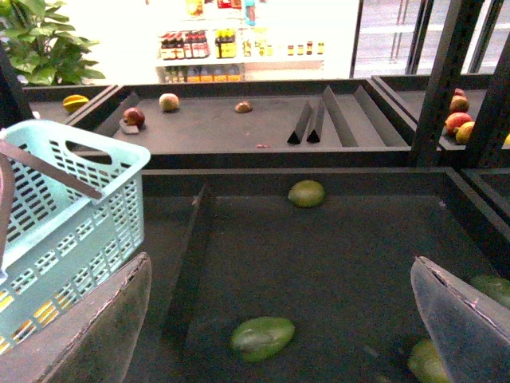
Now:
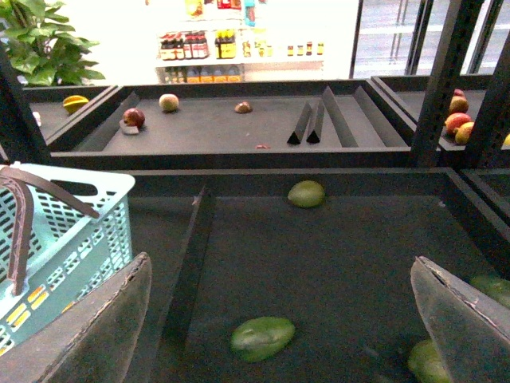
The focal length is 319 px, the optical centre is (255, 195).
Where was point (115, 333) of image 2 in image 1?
on the gripper
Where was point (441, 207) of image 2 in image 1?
[441, 206]
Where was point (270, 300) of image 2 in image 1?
[270, 300]
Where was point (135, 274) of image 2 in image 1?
on the gripper
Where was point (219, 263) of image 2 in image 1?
[219, 263]
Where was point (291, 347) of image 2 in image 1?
[290, 347]
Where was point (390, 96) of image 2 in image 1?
[391, 95]
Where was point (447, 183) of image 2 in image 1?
[447, 182]
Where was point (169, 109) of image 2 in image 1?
[169, 109]
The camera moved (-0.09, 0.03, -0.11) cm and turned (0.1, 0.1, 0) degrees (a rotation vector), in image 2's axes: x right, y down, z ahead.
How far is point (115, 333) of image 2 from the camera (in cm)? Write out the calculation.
In image 1: it moves with the camera, so can't triangulate
Depth by eye ~ 7.8 cm
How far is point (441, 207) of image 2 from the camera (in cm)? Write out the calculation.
In image 1: (441, 206)
Lens distortion: small
Without the rotation = (441, 206) rotated by (-0.1, -0.1, 0) degrees = (440, 207)
Parallax in x = 440 - 441 = -1 px, too small to triangulate
Depth by eye ~ 79.8 cm
